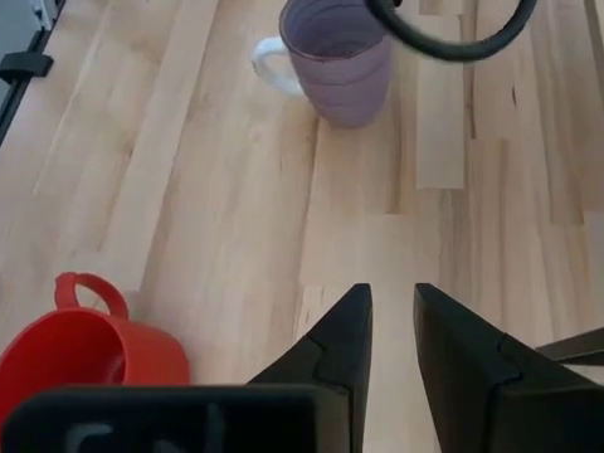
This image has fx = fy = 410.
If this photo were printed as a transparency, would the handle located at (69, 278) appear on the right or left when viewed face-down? right
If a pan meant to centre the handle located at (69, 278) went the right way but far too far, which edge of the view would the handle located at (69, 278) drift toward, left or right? right
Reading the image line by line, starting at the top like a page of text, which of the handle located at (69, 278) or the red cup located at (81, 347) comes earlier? the handle
